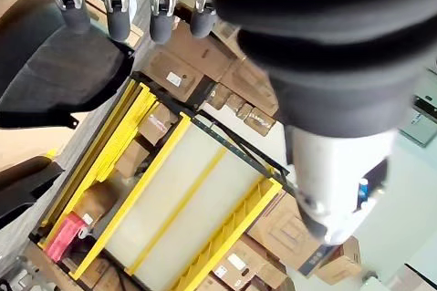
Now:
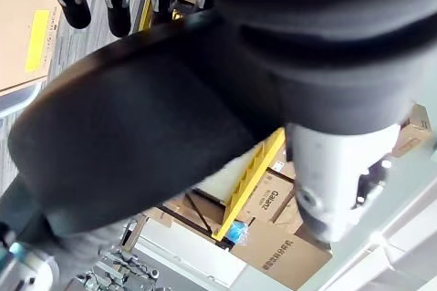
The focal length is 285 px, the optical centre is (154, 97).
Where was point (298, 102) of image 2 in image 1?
on the gripper
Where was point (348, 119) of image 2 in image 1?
on the gripper
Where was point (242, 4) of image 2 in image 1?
on the gripper
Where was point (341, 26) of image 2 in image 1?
on the gripper
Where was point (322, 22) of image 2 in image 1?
on the gripper
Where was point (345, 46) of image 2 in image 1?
on the gripper
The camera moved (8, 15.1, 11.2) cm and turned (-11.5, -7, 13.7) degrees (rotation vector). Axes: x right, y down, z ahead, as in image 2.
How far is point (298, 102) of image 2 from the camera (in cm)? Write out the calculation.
In image 1: it moves with the camera, so can't triangulate
Depth ≈ 7.8 cm
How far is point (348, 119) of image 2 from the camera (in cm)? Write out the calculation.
In image 1: it moves with the camera, so can't triangulate
Depth ≈ 7.4 cm
